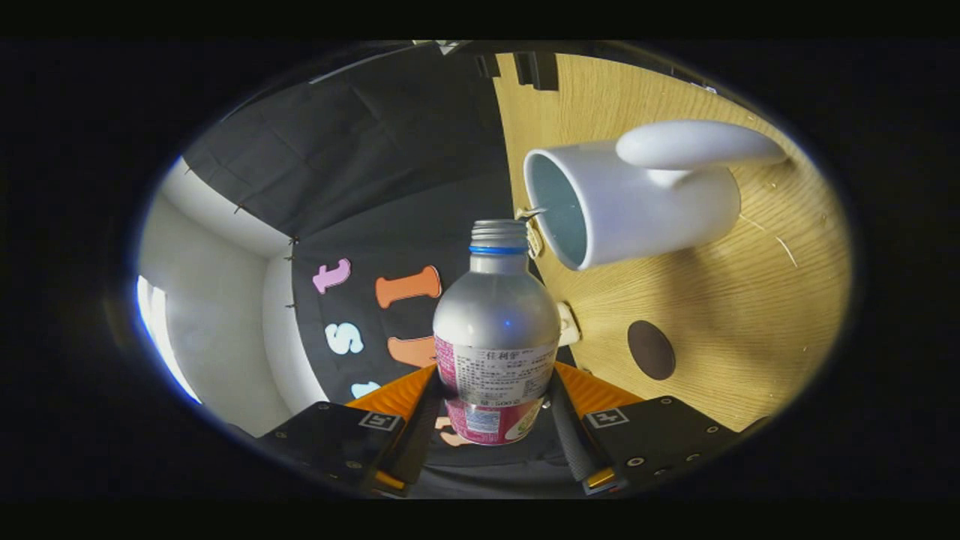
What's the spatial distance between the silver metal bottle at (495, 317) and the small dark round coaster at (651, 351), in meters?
Around 0.228 m
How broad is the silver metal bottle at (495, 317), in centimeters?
Around 5.7 cm
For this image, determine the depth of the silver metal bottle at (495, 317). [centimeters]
Around 9.8 cm
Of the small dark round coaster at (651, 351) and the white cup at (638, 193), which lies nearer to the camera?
The white cup
